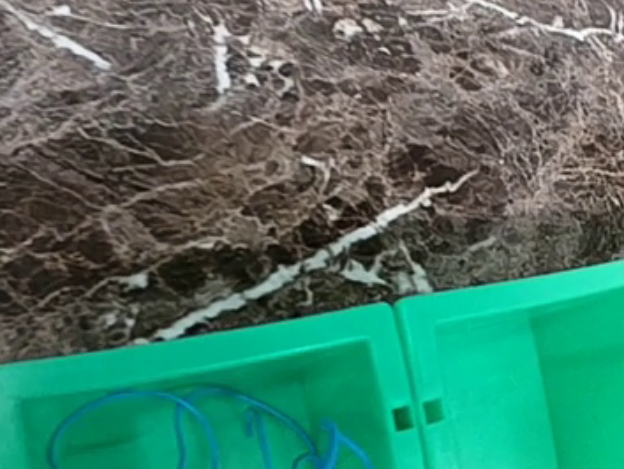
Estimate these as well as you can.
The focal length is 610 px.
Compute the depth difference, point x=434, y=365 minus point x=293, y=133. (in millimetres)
-101
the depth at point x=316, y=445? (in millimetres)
231
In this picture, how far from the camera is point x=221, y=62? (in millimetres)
277
